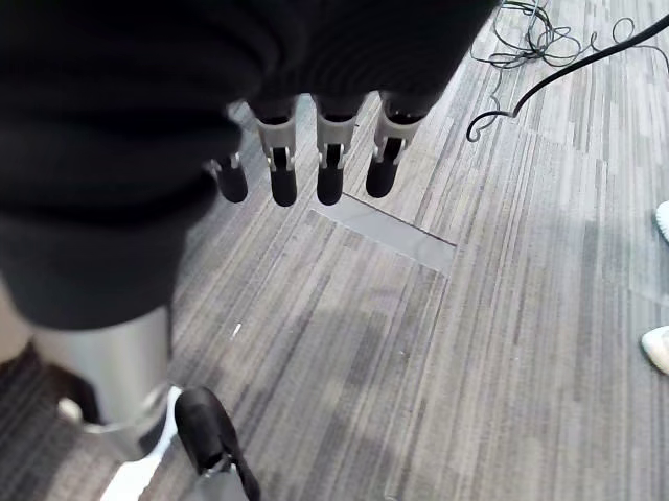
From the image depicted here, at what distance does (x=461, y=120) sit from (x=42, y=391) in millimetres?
1033

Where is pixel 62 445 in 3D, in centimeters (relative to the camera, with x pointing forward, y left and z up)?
(46.6, 37.8, -25.1)

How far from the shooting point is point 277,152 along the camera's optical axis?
0.165m

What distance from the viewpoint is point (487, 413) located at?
0.553m

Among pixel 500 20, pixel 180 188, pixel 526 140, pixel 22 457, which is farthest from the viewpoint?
pixel 500 20

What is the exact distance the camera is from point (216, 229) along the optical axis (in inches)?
25.32

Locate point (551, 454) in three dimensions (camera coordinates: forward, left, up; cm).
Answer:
(53.4, -36.6, -30.3)

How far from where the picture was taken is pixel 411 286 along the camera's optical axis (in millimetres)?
645

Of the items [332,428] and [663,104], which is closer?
[332,428]

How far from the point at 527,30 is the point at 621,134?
0.464m

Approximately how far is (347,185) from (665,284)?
2.383 feet

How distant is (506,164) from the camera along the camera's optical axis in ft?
2.665

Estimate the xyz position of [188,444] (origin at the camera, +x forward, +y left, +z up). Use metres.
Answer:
(0.460, 0.194, -0.245)

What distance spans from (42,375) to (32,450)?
103mm

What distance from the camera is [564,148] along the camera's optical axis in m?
0.854

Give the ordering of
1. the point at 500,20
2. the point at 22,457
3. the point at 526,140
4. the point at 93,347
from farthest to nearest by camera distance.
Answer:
the point at 500,20
the point at 526,140
the point at 22,457
the point at 93,347

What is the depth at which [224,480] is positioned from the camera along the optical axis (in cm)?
42.6

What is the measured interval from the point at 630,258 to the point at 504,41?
2.486 ft

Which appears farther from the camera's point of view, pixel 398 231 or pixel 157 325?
pixel 398 231

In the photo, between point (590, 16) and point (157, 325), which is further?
point (590, 16)

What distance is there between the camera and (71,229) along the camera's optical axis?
0.232 ft

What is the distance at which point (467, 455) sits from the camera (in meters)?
0.523

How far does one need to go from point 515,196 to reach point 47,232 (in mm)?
880
